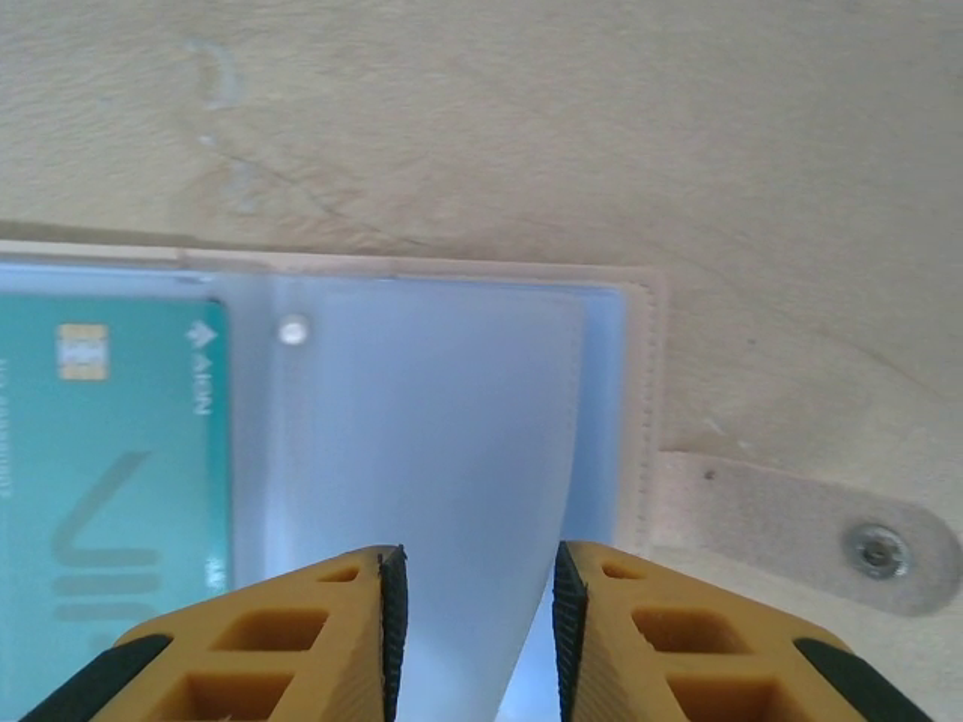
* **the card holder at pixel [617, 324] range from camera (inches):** 5.1
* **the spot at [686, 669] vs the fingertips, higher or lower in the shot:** lower
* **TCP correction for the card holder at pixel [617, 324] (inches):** 1.2 right / 0.8 up
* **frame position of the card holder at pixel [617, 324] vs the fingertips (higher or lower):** higher
